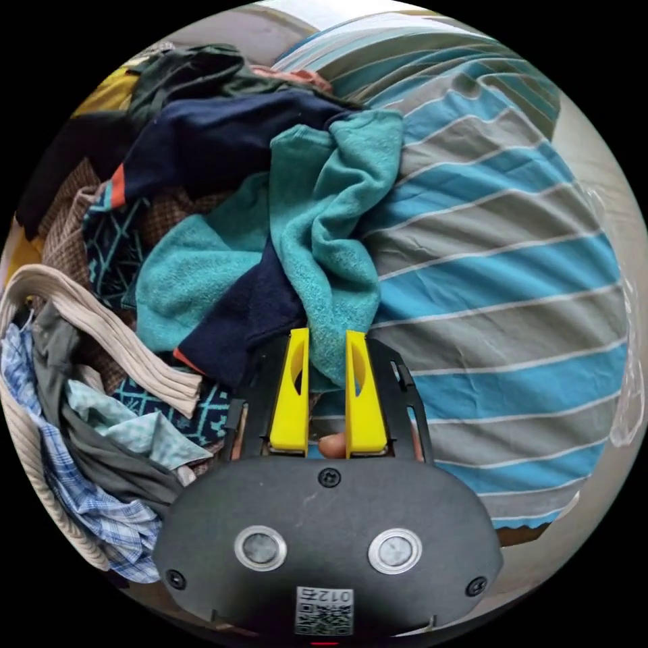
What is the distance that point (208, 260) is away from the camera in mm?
151

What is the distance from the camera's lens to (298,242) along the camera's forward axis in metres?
0.15

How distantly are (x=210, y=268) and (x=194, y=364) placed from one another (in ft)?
0.29

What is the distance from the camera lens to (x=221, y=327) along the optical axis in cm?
14.8

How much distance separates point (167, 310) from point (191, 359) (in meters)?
0.06

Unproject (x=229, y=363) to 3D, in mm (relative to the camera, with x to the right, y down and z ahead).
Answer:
(-79, 29, 145)

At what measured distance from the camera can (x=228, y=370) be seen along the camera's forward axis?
0.476 ft

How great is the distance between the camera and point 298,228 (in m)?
0.14

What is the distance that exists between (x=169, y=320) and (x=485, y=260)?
288mm

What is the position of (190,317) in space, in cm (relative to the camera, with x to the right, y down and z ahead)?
(-12.5, -1.1, 15.0)

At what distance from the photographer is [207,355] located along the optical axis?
14.3 centimetres

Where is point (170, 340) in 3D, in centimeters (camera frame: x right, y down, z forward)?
(-14.6, 1.1, 14.4)

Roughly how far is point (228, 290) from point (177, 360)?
0.09 m

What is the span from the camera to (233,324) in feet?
0.49

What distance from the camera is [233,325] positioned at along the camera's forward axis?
14.9cm

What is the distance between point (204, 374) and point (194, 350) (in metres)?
0.03

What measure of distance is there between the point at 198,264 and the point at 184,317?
0.05 meters

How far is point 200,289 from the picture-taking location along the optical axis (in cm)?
14.5
